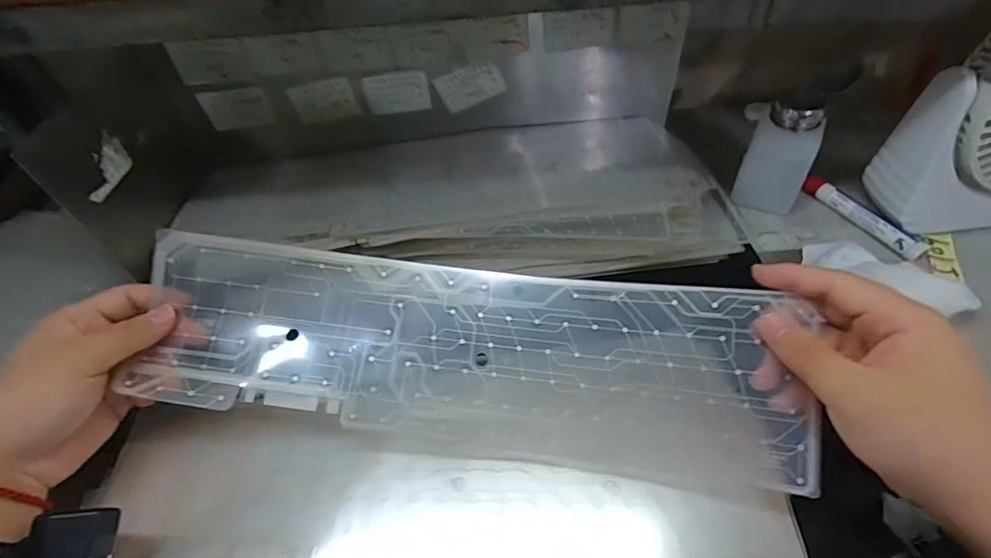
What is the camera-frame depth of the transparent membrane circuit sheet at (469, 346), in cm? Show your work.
Edges: (116, 377), (821, 450)
Real size across the line of sight ≈ 45.0 cm
Apparent size = √((821 − 116)² + (450 − 377)²) = 709 px
Focal length ≈ 490 px
Depth = focal length × real size / apparent size = 490 × 45.0 / 709 = 31.1 cm
